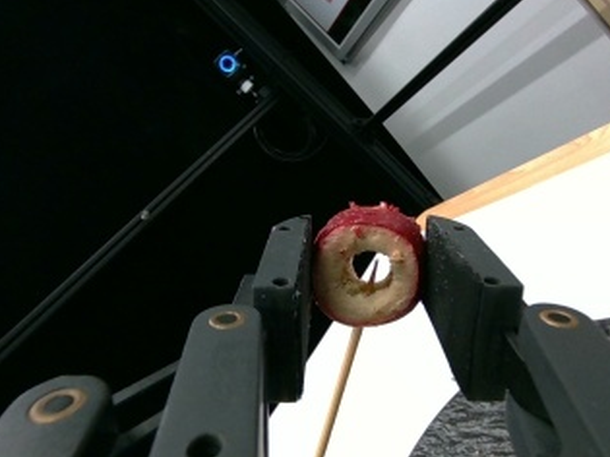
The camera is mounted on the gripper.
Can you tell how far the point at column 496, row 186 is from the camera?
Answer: Maybe 1.6 ft.
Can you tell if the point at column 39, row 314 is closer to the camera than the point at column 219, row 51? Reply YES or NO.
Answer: YES
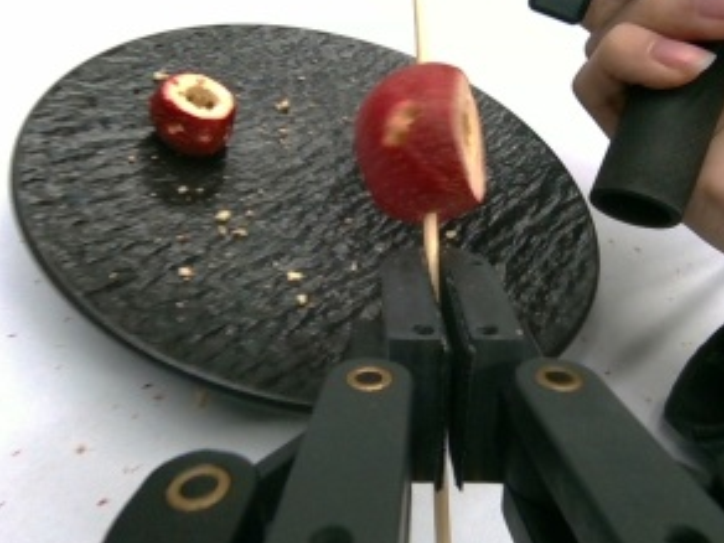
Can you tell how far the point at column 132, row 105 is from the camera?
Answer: Maybe 0.7 ft.
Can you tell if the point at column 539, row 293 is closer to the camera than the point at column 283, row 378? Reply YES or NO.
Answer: NO
